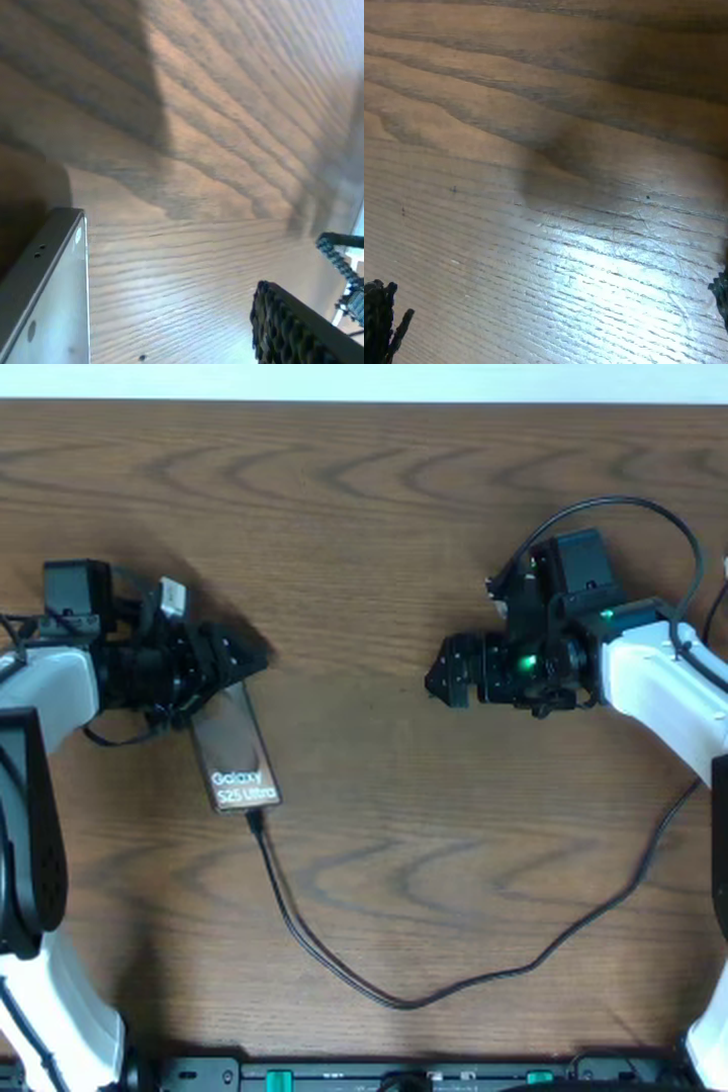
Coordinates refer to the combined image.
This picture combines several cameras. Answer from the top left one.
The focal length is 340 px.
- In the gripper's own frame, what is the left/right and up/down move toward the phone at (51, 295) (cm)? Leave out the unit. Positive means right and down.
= [-2.0, -1.8]
